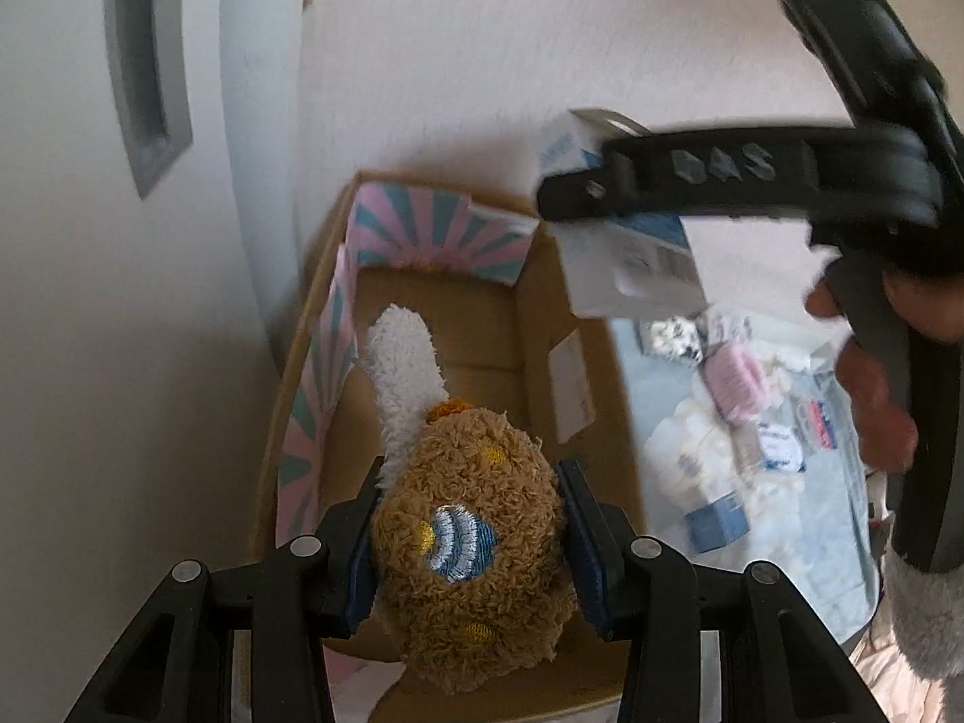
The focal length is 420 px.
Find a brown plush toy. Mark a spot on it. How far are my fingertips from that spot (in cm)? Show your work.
Where the fingertips would meet: pixel (473, 500), depth ~ 13.1 cm
Brown plush toy: pixel (470, 559), depth ~ 8.9 cm
Forward = object depth - fingertip depth = 8.9 - 13.1 = -4.2 cm
Right of the fingertips ~ -0.1 cm
Down from the fingertips ~ 0.3 cm
Straight-line distance = sqrt(forward**2 + right**2 + down**2) = sqrt((-4.2)**2 + (-0.1)**2 + 0.3**2) = 4.2 cm
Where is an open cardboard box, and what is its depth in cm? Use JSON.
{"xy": [544, 330], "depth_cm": 30.4}
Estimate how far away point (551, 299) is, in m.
0.30
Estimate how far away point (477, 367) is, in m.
0.32
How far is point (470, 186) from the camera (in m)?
0.28
